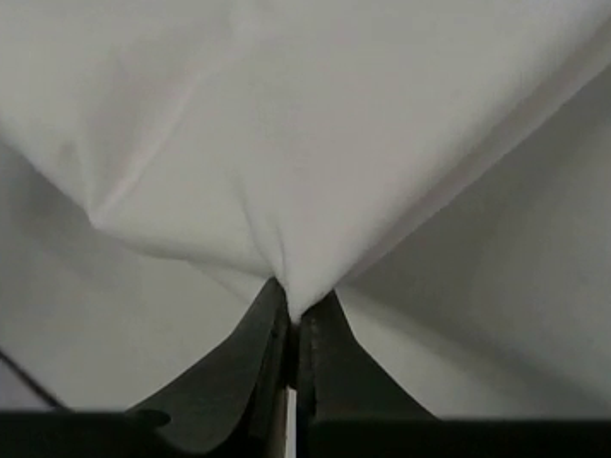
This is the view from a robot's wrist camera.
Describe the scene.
A pale, whitish fabric fills the upper part of the view and narrows to a point between two dark gripper fingers. Behind and below it is another pale surface with soft shadows. A thin dark line shows at the lower left.
Let me know whether pixel column 490, row 279 is farther from the camera than 40 centimetres.
no
For the log: distance between pixel column 146, row 332 and the cloth at pixel column 296, row 21?
The distance is about 19.5 centimetres.
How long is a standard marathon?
About 42.2 kilometres
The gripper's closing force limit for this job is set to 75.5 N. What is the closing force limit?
The closing force limit is 75.5 N.
How far away from the viewer does the cloth at pixel column 296, row 21 sit?
Close to 21.5 centimetres.
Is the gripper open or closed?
The gripper is closed, with its fingertips pinching the fabric.
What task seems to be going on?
The gripper seems to be picking up or handling a piece of white fabric.
